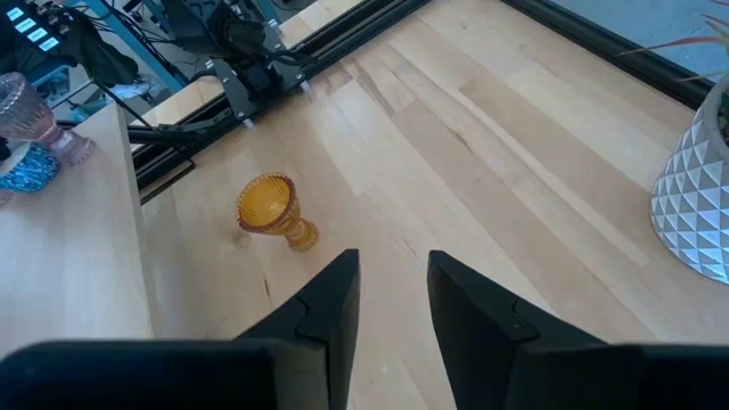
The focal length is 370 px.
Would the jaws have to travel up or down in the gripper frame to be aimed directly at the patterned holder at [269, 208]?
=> down
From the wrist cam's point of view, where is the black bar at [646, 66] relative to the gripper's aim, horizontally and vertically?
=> right 298 mm, then up 56 mm
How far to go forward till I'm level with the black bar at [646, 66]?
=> about 329 mm
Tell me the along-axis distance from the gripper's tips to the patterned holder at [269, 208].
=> about 256 mm
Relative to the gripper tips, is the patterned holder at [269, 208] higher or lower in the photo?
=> higher
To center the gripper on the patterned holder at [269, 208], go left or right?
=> left
